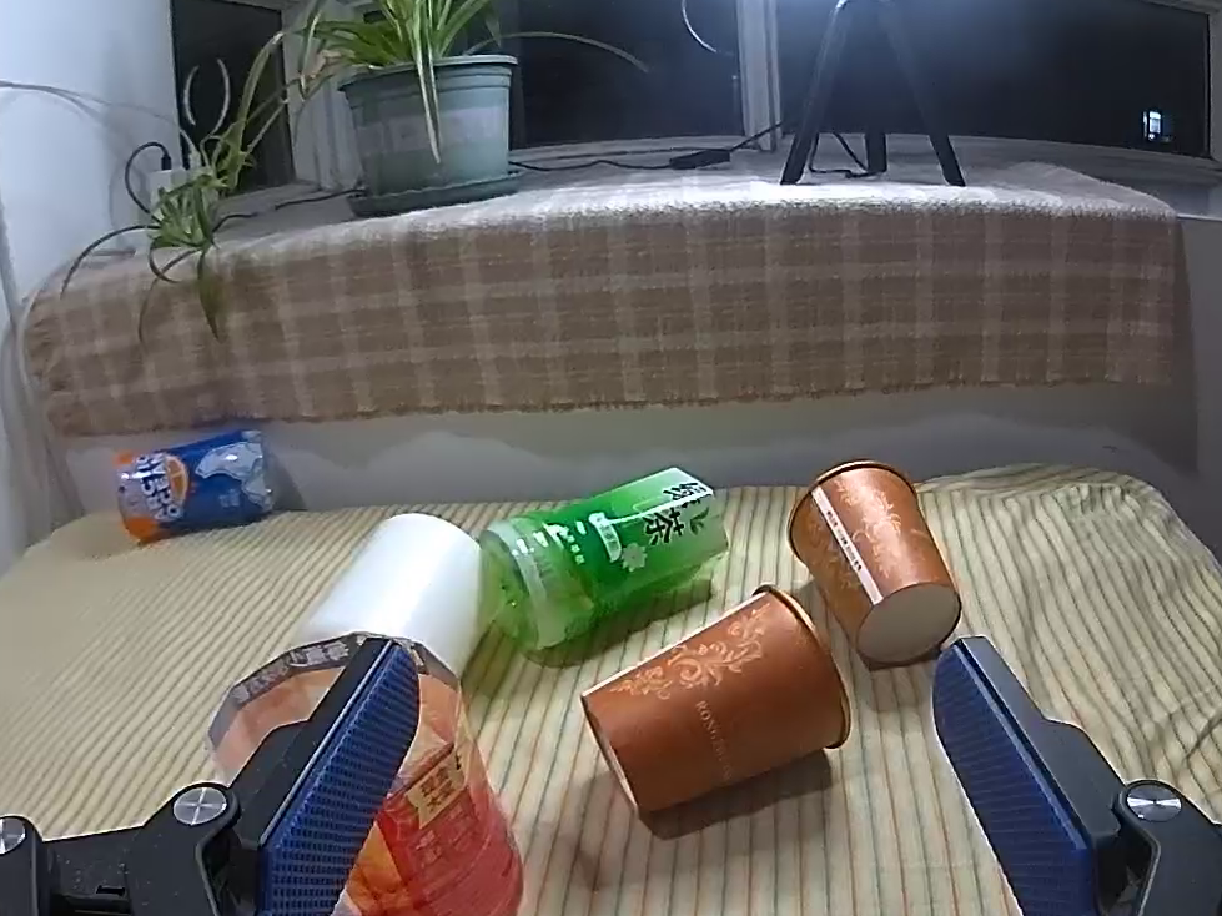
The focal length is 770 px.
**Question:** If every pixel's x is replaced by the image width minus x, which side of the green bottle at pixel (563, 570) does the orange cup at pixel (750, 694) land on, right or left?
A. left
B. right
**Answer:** A.

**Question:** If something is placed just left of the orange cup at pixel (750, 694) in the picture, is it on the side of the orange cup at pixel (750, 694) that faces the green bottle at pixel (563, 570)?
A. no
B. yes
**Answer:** B.

